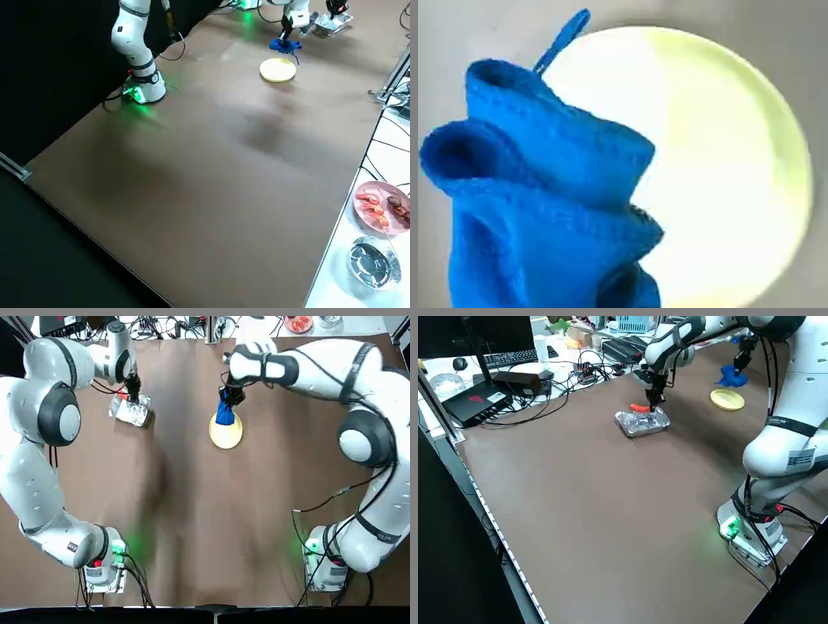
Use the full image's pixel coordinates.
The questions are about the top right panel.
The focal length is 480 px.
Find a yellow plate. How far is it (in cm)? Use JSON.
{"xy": [727, 191], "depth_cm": 27.2}
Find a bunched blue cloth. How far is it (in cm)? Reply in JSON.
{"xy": [548, 228], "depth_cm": 11.8}
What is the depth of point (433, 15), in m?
0.28
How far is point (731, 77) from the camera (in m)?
0.25
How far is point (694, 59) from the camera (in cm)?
25.1
